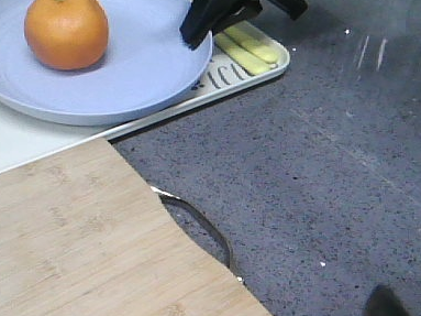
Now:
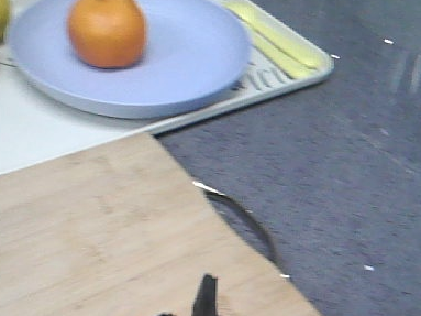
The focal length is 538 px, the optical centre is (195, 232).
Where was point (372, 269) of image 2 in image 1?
[325, 265]
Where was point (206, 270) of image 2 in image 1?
[161, 278]
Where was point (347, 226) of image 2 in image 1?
[303, 223]
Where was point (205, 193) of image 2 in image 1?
[161, 198]
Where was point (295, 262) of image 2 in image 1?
[250, 263]
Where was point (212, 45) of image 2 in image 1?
[169, 43]
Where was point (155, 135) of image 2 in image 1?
[111, 141]
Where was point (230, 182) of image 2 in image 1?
[187, 184]
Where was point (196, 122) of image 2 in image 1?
[153, 124]
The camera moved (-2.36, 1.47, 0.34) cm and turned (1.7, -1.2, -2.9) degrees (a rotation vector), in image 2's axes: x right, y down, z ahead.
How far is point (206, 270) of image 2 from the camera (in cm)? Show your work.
In image 1: (161, 278)
Lens distortion: small
With the camera's turn undone = (161, 278) rotated by (-1.7, 1.2, 2.9) degrees = (170, 293)
Shift in x = 170 − 206 = -36 px
Pixels from centre = 170 − 195 = -25 px
Depth = (focal length × move right − pixels from centre × move ahead) ÷ shift = (538 × (-2.36) − (-25) × 0.34) ÷ (-36) = (-1269.68 − (-8.5)) ÷ (-36) = -1261.18 ÷ (-36) = 35.0 cm
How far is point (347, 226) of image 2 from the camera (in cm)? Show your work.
In image 1: (303, 223)
Lens distortion: small
With the camera's turn undone = (303, 223) rotated by (-1.7, 1.2, 2.9) degrees = (315, 245)
Shift in x = 315 − 347 = -32 px
Pixels from centre = 315 − 195 = 120 px
Depth = (focal length × move right − pixels from centre × move ahead) ÷ shift = (538 × (-2.36) − 120 × 0.34) ÷ (-32) = (-1269.68 − 40.8) ÷ (-32) = -1310.48 ÷ (-32) = 41.0 cm
